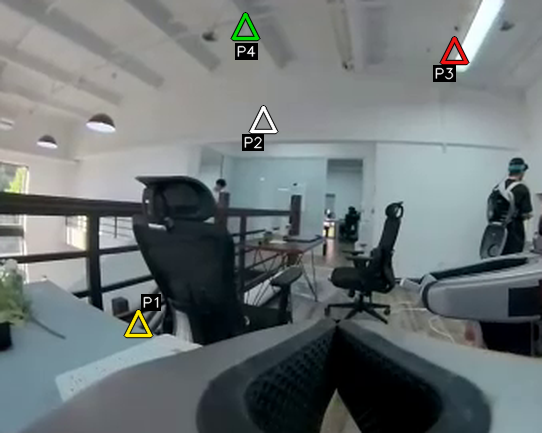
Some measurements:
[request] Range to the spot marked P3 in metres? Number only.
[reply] 2.25
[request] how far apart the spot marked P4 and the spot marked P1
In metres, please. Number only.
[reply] 4.01
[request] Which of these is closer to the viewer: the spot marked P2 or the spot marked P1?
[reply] spot marked P1
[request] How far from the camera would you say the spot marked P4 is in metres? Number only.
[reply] 2.78
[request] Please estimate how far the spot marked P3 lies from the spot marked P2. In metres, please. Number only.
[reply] 3.30
